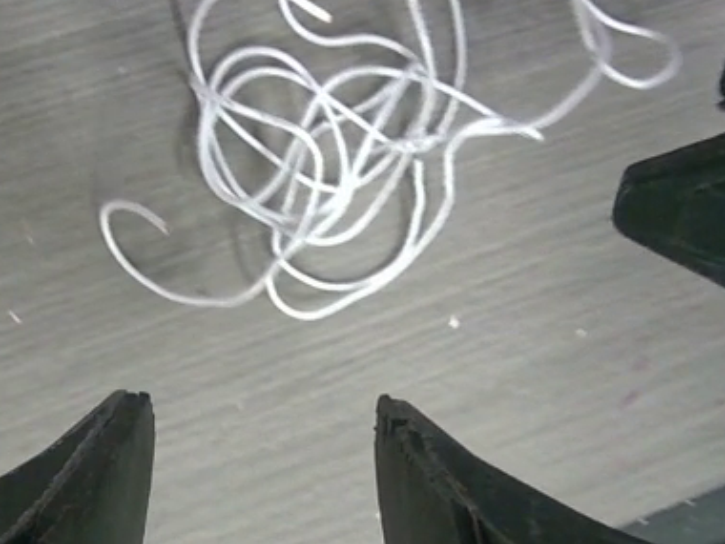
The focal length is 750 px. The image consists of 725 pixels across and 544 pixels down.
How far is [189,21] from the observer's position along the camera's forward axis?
6.63 inches

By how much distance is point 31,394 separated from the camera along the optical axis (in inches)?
7.53

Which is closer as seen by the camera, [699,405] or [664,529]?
[699,405]

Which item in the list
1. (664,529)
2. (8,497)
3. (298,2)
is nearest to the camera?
(8,497)

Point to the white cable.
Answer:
(325, 163)

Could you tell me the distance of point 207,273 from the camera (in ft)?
0.643

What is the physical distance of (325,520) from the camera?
252 mm

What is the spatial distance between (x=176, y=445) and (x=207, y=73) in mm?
108

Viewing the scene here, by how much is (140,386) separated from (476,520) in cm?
14.1

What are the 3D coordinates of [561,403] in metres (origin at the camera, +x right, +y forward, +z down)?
(0.069, 0.269, 0.046)

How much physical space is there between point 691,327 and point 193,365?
177mm

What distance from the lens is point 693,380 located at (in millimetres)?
290

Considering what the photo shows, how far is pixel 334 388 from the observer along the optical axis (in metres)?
0.229

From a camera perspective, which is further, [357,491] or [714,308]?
[714,308]

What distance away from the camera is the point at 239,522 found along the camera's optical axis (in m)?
0.238

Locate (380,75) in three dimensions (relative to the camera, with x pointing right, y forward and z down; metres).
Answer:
(0.004, 0.191, -0.049)

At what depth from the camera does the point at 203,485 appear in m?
0.226

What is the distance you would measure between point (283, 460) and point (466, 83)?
0.124 metres
